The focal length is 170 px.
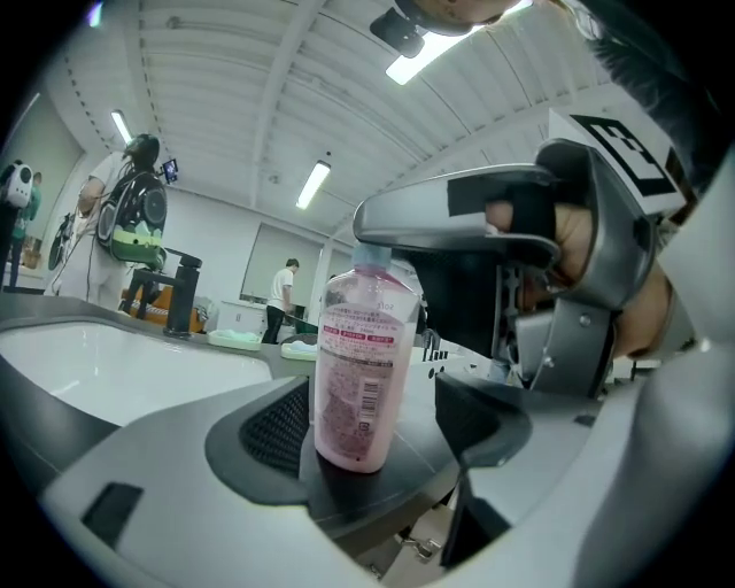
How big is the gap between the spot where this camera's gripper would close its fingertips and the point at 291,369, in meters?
0.26

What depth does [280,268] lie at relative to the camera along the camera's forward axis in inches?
138.64

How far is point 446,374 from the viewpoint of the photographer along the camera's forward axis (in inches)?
3.34

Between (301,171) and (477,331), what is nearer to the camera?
(477,331)

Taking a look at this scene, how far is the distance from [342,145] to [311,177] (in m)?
0.57

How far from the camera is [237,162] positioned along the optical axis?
188.0 centimetres

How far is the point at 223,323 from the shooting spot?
7.903 feet

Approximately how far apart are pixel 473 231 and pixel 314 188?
8.833 feet

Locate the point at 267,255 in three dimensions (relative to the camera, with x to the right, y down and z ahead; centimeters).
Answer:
(-218.7, -83.1, 334.2)

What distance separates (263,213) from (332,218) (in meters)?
1.50

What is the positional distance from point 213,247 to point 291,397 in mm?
4087

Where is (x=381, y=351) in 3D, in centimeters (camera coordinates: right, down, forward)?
(0.7, 3.2, 9.2)

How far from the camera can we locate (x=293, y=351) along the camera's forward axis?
0.36 metres

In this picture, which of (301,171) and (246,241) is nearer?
(301,171)

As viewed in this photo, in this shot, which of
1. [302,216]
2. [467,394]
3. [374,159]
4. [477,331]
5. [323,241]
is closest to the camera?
[467,394]

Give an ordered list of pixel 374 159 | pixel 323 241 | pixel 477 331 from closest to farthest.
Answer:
pixel 477 331 → pixel 374 159 → pixel 323 241

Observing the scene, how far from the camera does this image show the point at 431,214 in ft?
0.28

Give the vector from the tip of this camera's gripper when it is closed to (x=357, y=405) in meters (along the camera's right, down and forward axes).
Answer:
(-0.015, 0.012, -0.019)

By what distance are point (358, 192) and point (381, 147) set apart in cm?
94.4

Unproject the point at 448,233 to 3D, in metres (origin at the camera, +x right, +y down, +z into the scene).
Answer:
(0.041, -0.031, 0.082)

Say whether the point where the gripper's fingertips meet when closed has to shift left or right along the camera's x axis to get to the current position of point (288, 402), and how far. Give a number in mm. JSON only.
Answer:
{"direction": "left", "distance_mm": 43}

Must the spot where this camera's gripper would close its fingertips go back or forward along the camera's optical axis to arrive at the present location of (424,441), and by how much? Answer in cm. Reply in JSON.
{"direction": "forward", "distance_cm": 2.5}

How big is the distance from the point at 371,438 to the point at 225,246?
407.9 centimetres

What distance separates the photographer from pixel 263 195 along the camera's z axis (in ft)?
9.01

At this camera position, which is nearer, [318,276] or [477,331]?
[477,331]

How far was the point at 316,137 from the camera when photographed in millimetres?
1610

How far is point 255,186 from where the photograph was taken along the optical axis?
228.9 centimetres
